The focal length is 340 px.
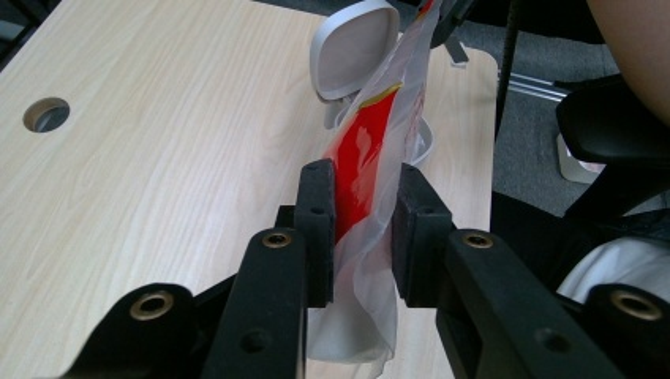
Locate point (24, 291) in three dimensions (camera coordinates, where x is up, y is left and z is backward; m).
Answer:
(-0.094, 0.285, -0.314)

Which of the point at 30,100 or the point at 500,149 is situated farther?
the point at 500,149

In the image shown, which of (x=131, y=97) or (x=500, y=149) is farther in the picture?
(x=500, y=149)

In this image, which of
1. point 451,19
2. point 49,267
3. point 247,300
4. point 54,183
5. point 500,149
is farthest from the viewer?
point 500,149

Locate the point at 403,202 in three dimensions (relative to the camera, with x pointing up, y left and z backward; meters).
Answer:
(-0.003, -0.018, -0.090)

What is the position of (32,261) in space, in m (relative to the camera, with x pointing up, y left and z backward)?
(-0.068, 0.288, -0.324)

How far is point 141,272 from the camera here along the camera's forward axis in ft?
1.069

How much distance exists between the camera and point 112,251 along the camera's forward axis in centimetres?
33.2

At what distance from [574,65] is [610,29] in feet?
3.987

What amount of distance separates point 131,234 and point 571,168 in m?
1.188

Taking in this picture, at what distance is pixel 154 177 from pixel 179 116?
0.081 meters

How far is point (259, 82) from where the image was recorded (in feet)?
1.395

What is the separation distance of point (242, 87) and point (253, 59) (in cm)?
4.7

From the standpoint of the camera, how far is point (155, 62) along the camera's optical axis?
1.411ft

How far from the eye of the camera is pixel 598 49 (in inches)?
52.20

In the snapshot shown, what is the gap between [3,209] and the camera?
344 mm

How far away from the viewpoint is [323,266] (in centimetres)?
8.7

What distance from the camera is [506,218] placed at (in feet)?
1.483

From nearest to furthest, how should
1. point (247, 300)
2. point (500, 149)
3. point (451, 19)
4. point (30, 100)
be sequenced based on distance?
point (247, 300) → point (451, 19) → point (30, 100) → point (500, 149)

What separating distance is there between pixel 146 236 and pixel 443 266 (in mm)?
336

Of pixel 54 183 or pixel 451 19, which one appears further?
pixel 54 183

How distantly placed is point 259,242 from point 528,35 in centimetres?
160.4

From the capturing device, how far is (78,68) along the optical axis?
420 mm
